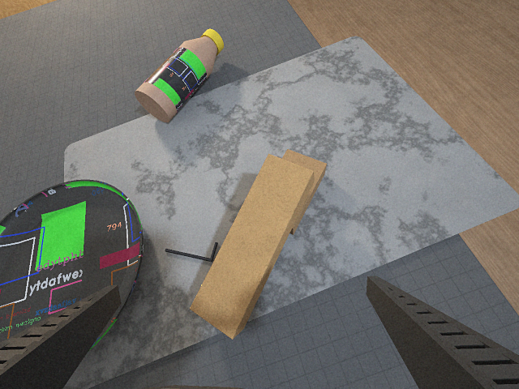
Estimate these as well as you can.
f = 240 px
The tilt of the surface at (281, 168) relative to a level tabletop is 13°.
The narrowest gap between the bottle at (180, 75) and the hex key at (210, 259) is 15.8cm.
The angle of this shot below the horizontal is 63°.
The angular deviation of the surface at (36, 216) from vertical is 68°.
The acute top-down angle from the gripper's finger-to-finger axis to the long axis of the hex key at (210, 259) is 15°.
